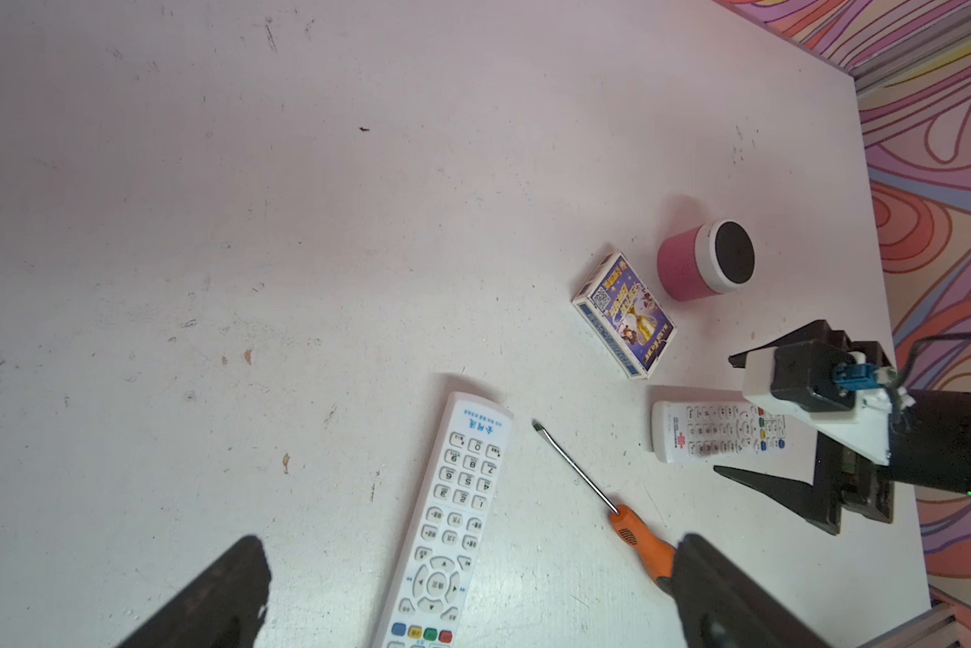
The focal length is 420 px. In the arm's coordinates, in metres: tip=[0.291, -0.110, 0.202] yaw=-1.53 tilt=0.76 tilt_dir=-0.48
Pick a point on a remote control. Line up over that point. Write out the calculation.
Remote control: at (430, 583)
Spot straight below the gripper: (333, 464)
Error right in the picture ≈ 0.058 m
Error up in the picture ≈ -0.068 m
Picture right, in the arm's axes = (cos(yaw), sin(yaw)) = (cos(-1.53), sin(-1.53)) = (0.041, -0.999)
Picture up, in the arm's axes = (-sin(yaw), cos(yaw)) = (0.999, 0.041)
Move = error right × picture right + error up × picture up = 0.058 × (0.041, -0.999) + (-0.068) × (0.999, 0.041) = (-0.066, -0.061) m
New position = tip + move = (0.291, -0.110) + (-0.066, -0.061) = (0.225, -0.171) m
Distance to move = √((-0.066)² + (-0.061)²) = 0.090 m
Lined up before the move (within 0.02 m)? 0.090 ≥ 0.02, so no
